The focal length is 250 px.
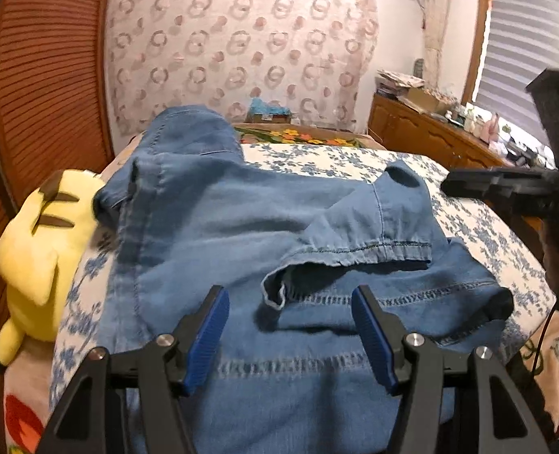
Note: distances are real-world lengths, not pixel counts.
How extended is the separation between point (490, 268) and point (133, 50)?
2356 mm

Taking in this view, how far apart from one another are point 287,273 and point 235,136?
0.274m

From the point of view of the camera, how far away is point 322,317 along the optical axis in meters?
0.162

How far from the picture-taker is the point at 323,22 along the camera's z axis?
60.60 inches

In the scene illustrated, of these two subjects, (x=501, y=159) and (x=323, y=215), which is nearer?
(x=323, y=215)

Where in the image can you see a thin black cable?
[541, 344]

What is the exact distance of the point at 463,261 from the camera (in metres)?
0.195

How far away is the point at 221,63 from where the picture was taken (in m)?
1.655

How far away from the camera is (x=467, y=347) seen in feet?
0.429

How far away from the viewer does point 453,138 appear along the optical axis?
1.269 m

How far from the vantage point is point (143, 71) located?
1.505m

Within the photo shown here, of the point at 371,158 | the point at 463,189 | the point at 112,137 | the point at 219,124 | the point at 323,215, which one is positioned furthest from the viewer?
the point at 112,137

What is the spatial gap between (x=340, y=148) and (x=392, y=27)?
88.29 inches

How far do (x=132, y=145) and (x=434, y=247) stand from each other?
1320 millimetres

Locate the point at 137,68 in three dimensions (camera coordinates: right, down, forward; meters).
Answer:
(-1.171, -1.274, 1.471)

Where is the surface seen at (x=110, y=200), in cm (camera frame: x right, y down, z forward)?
(-16.8, -2.6, 20.5)

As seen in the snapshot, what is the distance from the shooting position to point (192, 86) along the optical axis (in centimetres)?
171.8

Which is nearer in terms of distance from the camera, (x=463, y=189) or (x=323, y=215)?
(x=463, y=189)
